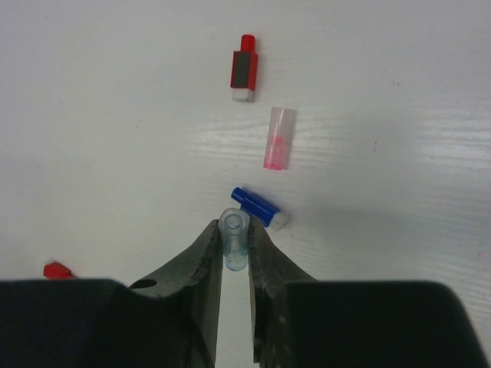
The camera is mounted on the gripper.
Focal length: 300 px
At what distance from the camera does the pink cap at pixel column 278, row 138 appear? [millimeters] 192 mm.
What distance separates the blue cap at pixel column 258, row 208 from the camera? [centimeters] 19 cm.
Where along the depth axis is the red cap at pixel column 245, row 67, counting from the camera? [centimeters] 19 cm.
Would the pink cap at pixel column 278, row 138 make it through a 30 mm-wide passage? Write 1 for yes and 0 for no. 1
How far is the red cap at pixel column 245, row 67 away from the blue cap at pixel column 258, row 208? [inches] 4 in.
